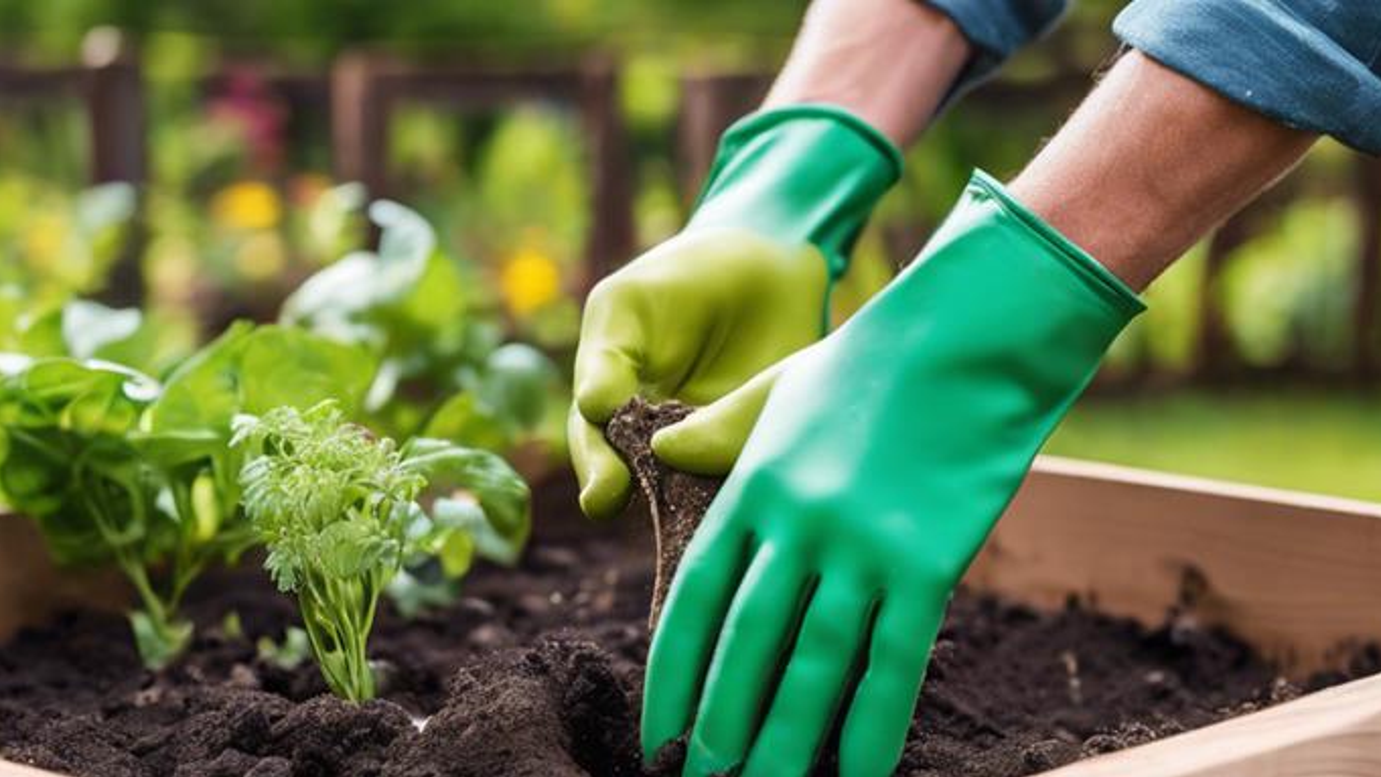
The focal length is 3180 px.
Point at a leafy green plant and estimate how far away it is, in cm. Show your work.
Location: (153, 455)
Edges: (33, 516), (359, 349)
Apparent span = sqrt((359 - 33)**2 + (516 - 349)**2) = 366 px
Real span ~ 16.4 cm
Depth = focal length * real span / apparent span = 3180 * 16.4 / 366 = 142.5 cm
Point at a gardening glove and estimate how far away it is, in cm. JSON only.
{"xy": [870, 498], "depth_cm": 119.7}
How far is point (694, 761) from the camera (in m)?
1.199
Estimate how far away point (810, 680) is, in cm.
118.9
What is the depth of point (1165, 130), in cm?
122.8
